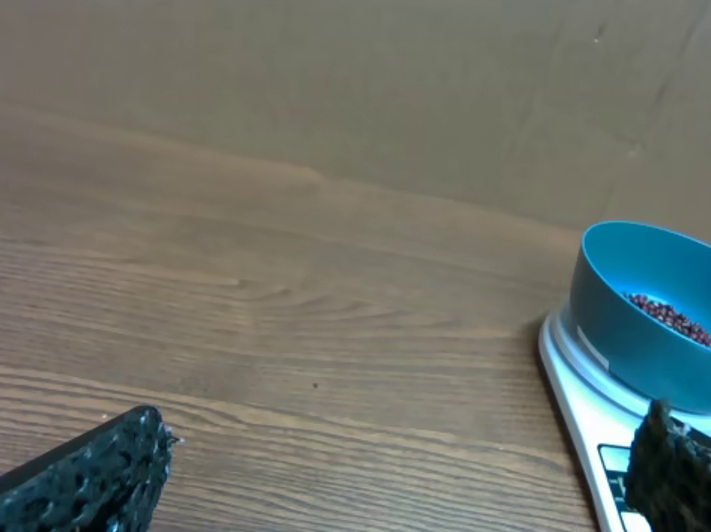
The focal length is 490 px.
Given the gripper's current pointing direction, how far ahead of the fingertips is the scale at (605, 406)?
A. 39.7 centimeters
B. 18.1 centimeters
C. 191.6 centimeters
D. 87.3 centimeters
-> B. 18.1 centimeters
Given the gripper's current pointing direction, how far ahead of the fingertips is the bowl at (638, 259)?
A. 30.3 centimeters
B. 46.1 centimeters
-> A. 30.3 centimeters
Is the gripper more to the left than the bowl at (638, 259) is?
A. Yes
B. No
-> A. Yes
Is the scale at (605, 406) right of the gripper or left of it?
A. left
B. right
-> B. right
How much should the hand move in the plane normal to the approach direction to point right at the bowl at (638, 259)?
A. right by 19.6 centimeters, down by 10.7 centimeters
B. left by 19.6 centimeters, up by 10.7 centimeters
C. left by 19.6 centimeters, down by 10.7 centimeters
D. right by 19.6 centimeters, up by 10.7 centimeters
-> A. right by 19.6 centimeters, down by 10.7 centimeters
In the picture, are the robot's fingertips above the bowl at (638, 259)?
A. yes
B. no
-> B. no
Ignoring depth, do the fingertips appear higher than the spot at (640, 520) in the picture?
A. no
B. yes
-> B. yes
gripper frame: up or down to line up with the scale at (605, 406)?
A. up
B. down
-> B. down
